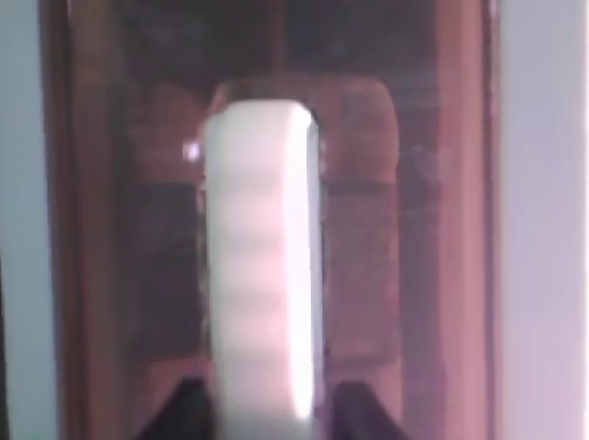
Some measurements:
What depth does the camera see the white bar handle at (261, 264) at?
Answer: I'd estimate 0.095m.
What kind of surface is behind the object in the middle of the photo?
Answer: A shiny, reddish-brown surface
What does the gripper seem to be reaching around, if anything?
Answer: A long, pale upright bar
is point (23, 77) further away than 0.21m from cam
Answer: no
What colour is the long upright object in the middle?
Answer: White, with a pinkish tint
